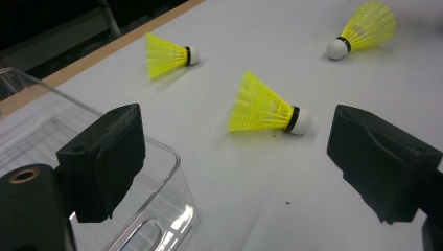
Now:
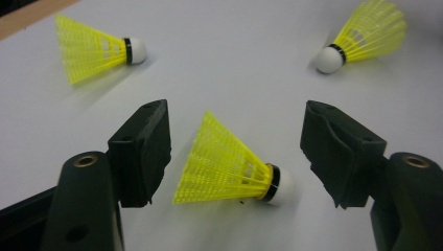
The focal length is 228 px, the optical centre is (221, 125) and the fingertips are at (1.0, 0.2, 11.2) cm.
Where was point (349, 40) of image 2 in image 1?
[351, 32]
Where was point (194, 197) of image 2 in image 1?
[239, 126]
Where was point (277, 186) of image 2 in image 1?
[296, 119]
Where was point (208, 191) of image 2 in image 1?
[248, 123]
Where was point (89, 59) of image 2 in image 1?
[164, 58]
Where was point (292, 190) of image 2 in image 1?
[308, 124]
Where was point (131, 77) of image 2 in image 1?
[188, 74]
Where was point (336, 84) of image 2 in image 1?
[346, 66]
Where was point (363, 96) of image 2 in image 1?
[367, 72]
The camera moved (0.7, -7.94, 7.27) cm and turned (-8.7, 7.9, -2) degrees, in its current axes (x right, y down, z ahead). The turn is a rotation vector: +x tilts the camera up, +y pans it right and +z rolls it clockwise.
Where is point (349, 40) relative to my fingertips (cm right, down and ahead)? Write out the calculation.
In image 1: (351, 32)
Lens distortion: small
Without the rotation = (351, 32) rotated by (8.7, -7.9, 2) degrees = (323, 1)
Disparity in y = 1 - 40 = -39 px
Pixels from centre = 1 - 125 = -124 px
Depth = (focal length × move down - pixels from centre × move ahead) / disparity = (228 × (-7.94) - (-124) × 7.27) / (-39) = (-1810.32 - (-901.48)) / (-39) = -908.84 / (-39) = 23.3 cm
Right of the camera ≈ 13.2 cm
Down from the camera ≈ -8.8 cm
From the fingertips = (right, down, depth) - fingertips = (13.2, -8.8, 23.3) - (1.0, 0.2, 11.2) = (12.2, -9.0, 12.1) cm
Is that point where the fingertips would close? no
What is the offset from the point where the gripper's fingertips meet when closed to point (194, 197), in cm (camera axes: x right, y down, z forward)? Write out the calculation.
In image 1: (239, 126)
Lens distortion: small
Without the rotation = (239, 126) rotated by (8.7, -7.9, 2) degrees = (208, 91)
Disparity in y = 91 - 197 = -106 px
Pixels from centre = 91 - 125 = -34 px
Depth = (focal length × move down - pixels from centre × move ahead) / disparity = (228 × (-7.94) - (-34) × 7.27) / (-106) = (-1810.32 - (-247.18)) / (-106) = -1563.14 / (-106) = 14.7 cm
Right of the camera = (x - centre x) × depth / focal length = (194 - 221) × 14.7 / 228 = -1.7 cm
Down from the camera = (y - centre y) × depth / focal length = (197 - 125) × 14.7 / 228 = 4.6 cm
From the fingertips = (right, down, depth) - fingertips = (-1.7, 4.6, 14.7) - (1.0, 0.2, 11.2) = (-2.7, 4.4, 3.5) cm
Is that point where the fingertips would close? no
